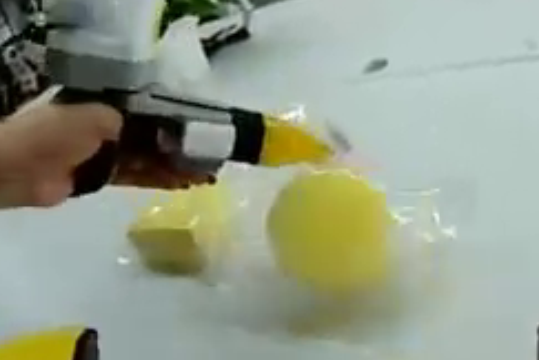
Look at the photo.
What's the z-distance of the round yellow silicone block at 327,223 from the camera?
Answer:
I'd estimate 26.9 centimetres.
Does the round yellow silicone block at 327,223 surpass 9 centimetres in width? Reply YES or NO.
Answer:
NO.
